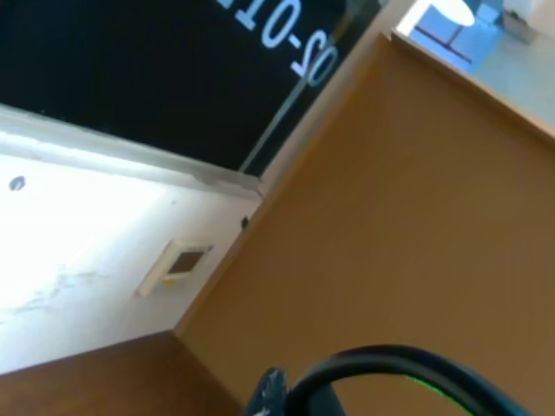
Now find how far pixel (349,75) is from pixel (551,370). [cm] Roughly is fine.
The distance is about 65 cm.
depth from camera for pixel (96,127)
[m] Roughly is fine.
The camera is 0.63 m from pixel (96,127).
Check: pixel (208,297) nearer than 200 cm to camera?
Yes.
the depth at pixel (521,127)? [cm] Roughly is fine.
That's 81 cm.
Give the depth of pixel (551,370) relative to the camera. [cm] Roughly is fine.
About 77 cm.
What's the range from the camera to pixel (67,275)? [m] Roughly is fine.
0.69 m or so.
